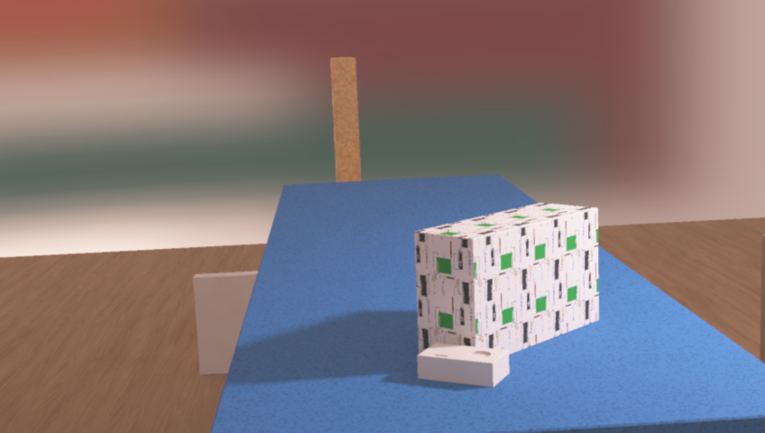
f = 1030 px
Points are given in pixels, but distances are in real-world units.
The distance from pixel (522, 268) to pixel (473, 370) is 17cm.
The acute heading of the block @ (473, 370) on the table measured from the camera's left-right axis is 27 degrees.
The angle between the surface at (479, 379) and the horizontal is 90 degrees.
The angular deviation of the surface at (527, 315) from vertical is 0 degrees.
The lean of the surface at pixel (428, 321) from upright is 0 degrees.
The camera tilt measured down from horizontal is 9 degrees.
